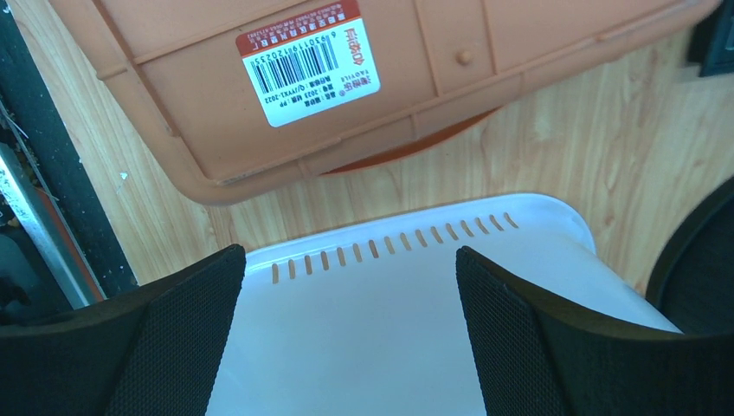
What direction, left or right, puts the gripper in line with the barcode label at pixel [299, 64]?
Left, judging by the image.
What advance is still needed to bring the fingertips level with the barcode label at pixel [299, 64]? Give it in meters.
Around 0.028 m to go.
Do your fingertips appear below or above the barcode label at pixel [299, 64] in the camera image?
In the camera image, the fingertips are below the barcode label at pixel [299, 64].
